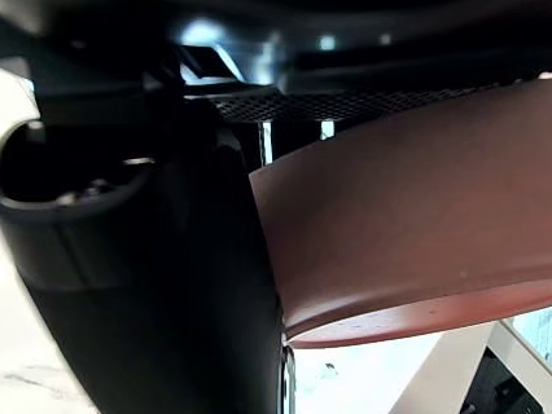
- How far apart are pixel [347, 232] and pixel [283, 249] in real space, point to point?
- Looks like 0.5in.
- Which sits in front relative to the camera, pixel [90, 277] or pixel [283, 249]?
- I'd say pixel [90, 277].
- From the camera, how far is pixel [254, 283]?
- Depth: 2.5in.
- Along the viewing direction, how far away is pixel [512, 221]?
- Around 2.8in.
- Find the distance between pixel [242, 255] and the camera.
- I'd estimate 2.4in.
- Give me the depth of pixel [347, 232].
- Looks like 3.0in.
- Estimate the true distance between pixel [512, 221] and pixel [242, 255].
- Looks like 2.0in.
